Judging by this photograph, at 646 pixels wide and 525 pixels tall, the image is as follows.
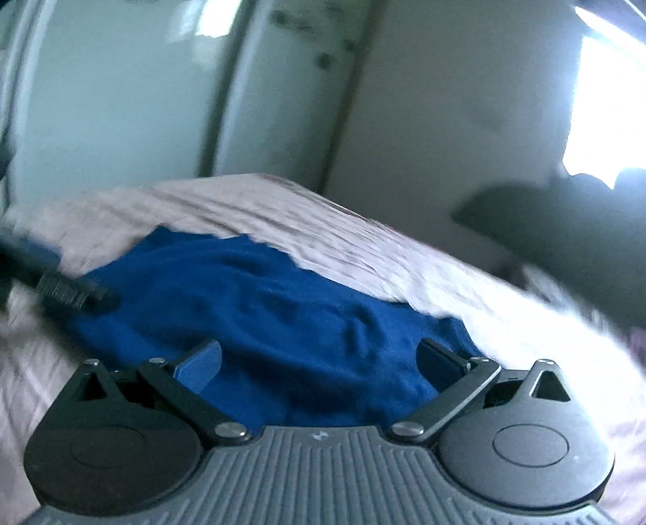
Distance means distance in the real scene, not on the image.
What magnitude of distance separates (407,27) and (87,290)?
187.3 centimetres

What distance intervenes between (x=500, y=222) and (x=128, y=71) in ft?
5.431

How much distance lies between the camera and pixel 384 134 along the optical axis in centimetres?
150.4

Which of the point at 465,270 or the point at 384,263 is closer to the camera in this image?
the point at 384,263

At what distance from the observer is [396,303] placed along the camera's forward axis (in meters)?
0.393

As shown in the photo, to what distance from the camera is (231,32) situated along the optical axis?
0.758 metres

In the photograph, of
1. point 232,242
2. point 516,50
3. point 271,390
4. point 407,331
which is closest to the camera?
point 271,390

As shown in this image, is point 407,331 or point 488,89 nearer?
point 407,331

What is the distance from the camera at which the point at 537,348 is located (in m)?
0.399

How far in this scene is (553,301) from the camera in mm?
766

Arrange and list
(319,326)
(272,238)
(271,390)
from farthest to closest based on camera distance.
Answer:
(272,238) → (319,326) → (271,390)

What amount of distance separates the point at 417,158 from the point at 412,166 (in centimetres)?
5.3

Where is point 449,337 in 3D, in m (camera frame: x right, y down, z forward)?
(0.159, 0.082, 0.345)

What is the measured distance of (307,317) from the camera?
295 mm

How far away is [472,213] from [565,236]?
1.735 feet

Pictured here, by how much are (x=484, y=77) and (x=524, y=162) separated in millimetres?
494

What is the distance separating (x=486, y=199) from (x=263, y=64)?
3.965 feet

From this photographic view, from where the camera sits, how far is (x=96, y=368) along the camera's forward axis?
0.240 ft

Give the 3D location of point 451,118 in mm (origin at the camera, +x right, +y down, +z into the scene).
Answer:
(668, -794, 1303)

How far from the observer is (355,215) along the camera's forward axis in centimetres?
76.3

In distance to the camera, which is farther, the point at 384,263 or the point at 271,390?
the point at 384,263

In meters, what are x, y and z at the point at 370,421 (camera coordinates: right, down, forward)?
(0.037, 0.114, 0.207)

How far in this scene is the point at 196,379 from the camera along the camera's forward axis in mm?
100
